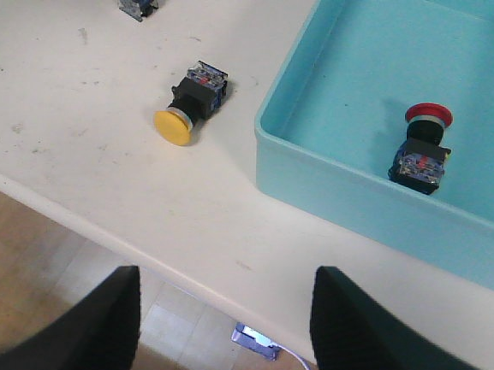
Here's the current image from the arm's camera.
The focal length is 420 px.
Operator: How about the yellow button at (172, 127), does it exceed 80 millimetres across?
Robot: Nope
